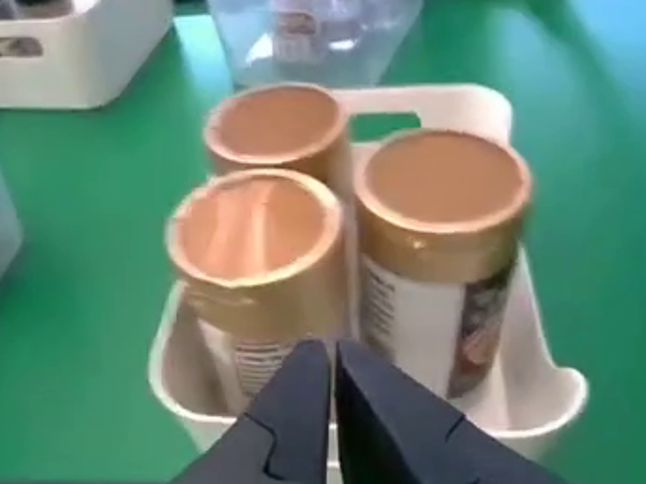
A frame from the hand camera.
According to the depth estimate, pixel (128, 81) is 0.523 meters from the camera.
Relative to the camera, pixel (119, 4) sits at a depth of 0.493 meters.
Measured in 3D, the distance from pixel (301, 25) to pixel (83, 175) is 0.197 meters.
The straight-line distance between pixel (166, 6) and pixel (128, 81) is 0.104 meters.
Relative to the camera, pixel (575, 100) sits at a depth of 0.437 meters.
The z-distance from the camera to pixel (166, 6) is 0.579 meters.
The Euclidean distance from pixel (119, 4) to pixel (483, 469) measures 0.518 meters.
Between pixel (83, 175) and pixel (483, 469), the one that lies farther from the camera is pixel (83, 175).
